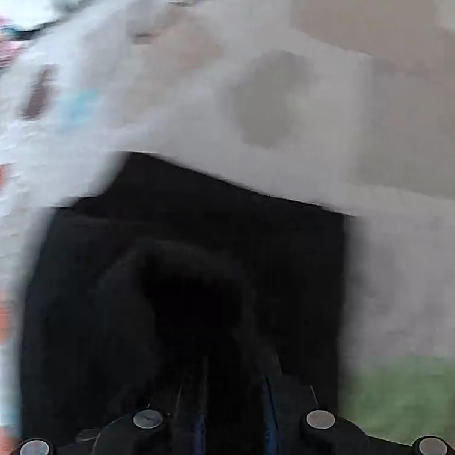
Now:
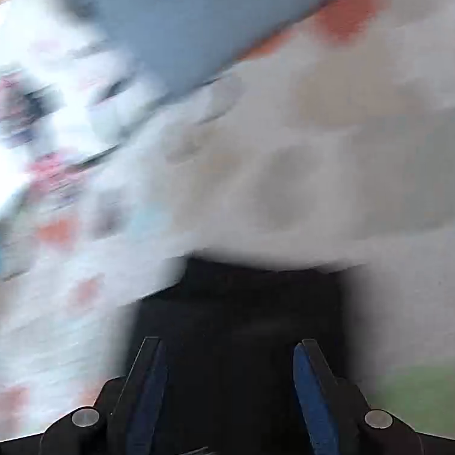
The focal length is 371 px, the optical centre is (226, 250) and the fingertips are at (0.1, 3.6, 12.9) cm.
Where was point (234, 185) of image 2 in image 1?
[204, 83]
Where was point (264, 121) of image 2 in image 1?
[257, 20]
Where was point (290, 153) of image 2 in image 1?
[284, 63]
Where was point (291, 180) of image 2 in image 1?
[280, 93]
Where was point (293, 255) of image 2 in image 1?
[270, 180]
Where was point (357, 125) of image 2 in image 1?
[375, 56]
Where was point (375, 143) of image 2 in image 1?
[395, 81]
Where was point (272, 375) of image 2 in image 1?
[222, 330]
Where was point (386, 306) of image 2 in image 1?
[384, 272]
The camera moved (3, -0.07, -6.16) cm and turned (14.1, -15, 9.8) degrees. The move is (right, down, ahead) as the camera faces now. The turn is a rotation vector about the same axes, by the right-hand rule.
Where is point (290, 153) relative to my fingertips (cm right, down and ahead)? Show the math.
Same point in image 1: (284, 63)
Lens distortion: large, but it mostly cancels out here
With the camera's turn undone = (284, 63) rotated by (-14.1, 15, -9.8) degrees = (354, 144)
Parallax in x = 354 − 290 = 64 px
Pixels from centre = 354 − 226 = 128 px
Depth = (focal length × move right − pixels from centre × move ahead) / parallax = (371 × 3 − 128 × (-6.16)) / 64 = (1113 − (-788.48)) / 64 = 1901.48 / 64 = 29.7 cm
Right of the camera ≈ 5.3 cm
Down from the camera ≈ -8.0 cm
Offset = (right, down, depth) − fingertips = (5.3, -8.0, 29.7) − (0.1, 3.6, 12.9) = (5.2, -11.6, 16.8) cm
Is that point where the fingertips would close? no
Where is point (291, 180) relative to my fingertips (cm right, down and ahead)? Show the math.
Same point in image 1: (280, 93)
Lens distortion: large, but it mostly cancels out here
With the camera's turn undone = (280, 93) rotated by (-14.1, 15, -9.8) degrees = (357, 171)
Parallax in x = 357 − 291 = 66 px
Pixels from centre = 357 − 226 = 131 px
Depth = (focal length × move right − pixels from centre × move ahead) / parallax = (371 × 3 − 131 × (-6.16)) / 66 = (1113 − (-806.96)) / 66 = 1919.96 / 66 = 29.1 cm
Right of the camera = (x − centre x) × depth / focal length = (291 − 226) × 29.1 / 371 = 5.1 cm
Down from the camera = (y − centre y) × depth / focal length = (180 − 250) × 29.1 / 371 = -5.5 cm
Offset = (right, down, depth) − fingertips = (5.1, -5.5, 29.1) − (0.1, 3.6, 12.9) = (5.0, -9.1, 16.2) cm
Is that point where the fingertips would close? no
